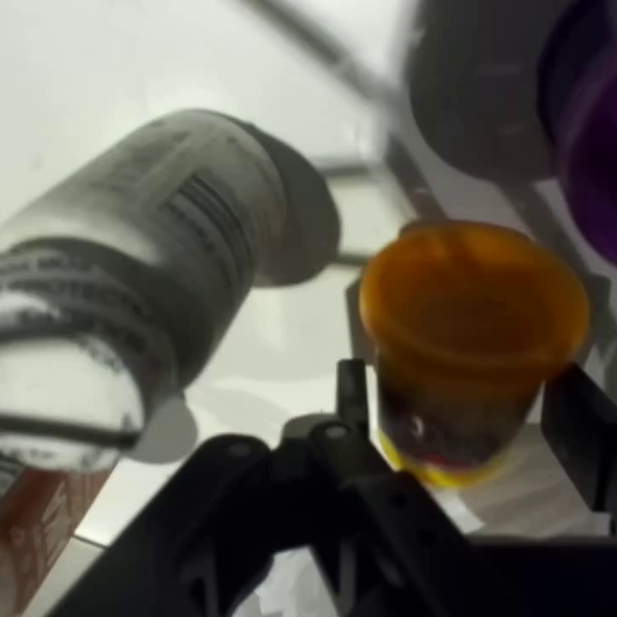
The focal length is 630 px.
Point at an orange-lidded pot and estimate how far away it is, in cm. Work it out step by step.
Position in the image: (472, 296)
Edges: (363, 280), (532, 401)
Span in the image = sqrt((532 - 363)^2 + (401 - 280)^2) = 208 px
True span: about 4.7 cm
Distance = focal length * true span / span in the image = 630 * 4.7 / 208 = 14.2 cm
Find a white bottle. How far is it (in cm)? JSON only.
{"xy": [72, 332], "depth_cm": 9.2}
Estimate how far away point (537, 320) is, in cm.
14.4
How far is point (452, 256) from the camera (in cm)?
15.1
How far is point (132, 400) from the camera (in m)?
0.10
